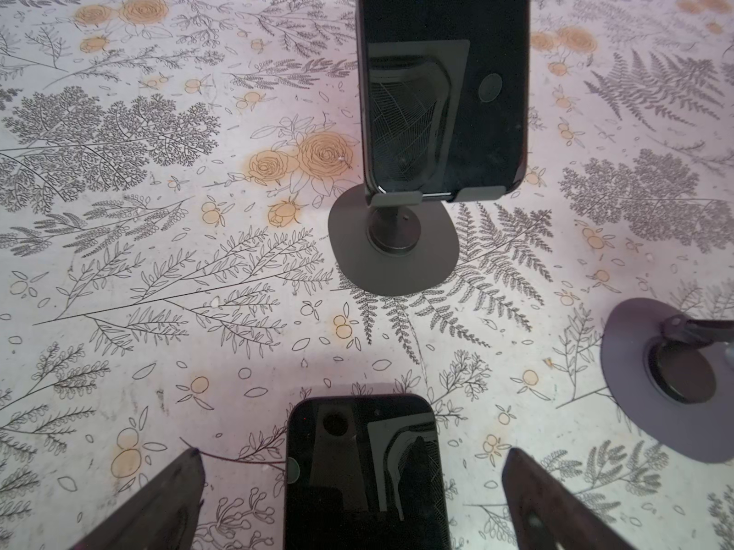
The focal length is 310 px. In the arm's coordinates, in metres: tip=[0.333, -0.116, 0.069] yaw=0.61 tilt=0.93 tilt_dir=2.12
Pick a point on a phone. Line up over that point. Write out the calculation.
Phone: at (364, 463)
Going straight down, the gripper lands at: (350, 454)
Offset right in the picture: about 0.006 m
Offset up in the picture: about -0.003 m
Picture right, in the arm's axes = (cos(yaw), sin(yaw)) = (cos(0.61), sin(0.61)) = (0.820, 0.573)
Picture up, in the arm's axes = (-sin(yaw), cos(yaw)) = (-0.573, 0.820)
Move = offset right * picture right + offset up * picture up = 0.006 * (0.820, 0.573) + (-0.003) * (-0.573, 0.820) = (0.007, 0.001) m
Goal = tip + move = (0.333, -0.116) + (0.007, 0.001) = (0.340, -0.115) m
Length of the move = sqrt(0.007^2 + 0.001^2) = 0.007 m
Lined up before the move (within 0.02 m)? 0.007 < 0.02, so yes
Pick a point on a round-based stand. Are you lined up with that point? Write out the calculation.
Round-based stand: at (675, 386)
Going straight down, the gripper lands at: (350, 454)
Offset right in the picture: about 0.172 m
Offset up in the picture: about 0.029 m
Picture right, in the arm's axes = (cos(yaw), sin(yaw)) = (cos(0.61), sin(0.61)) = (0.820, 0.573)
Picture up, in the arm's axes = (-sin(yaw), cos(yaw)) = (-0.573, 0.820)
Move = offset right * picture right + offset up * picture up = 0.172 * (0.820, 0.573) + 0.029 * (-0.573, 0.820) = (0.124, 0.122) m
Goal = tip + move = (0.333, -0.116) + (0.124, 0.122) = (0.457, 0.006) m
Length of the move = sqrt(0.124^2 + 0.122^2) = 0.174 m
Lined up (within 0.02 m)? 0.174 >= 0.02, so no
